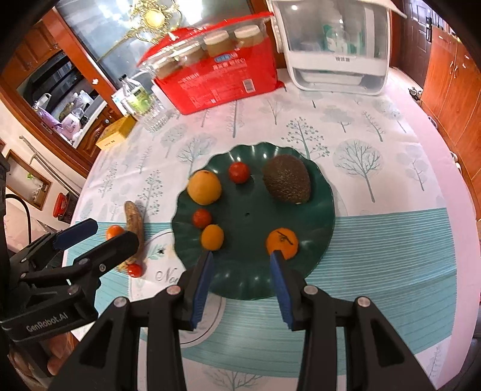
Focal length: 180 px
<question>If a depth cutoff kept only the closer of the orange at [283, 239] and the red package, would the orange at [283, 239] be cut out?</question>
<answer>no</answer>
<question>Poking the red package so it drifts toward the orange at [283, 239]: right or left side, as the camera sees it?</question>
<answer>left</answer>
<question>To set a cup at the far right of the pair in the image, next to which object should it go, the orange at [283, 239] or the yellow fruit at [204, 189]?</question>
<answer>the orange</answer>
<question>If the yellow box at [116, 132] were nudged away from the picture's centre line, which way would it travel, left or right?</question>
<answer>left</answer>
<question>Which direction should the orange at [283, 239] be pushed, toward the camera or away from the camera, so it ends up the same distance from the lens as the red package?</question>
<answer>away from the camera</answer>
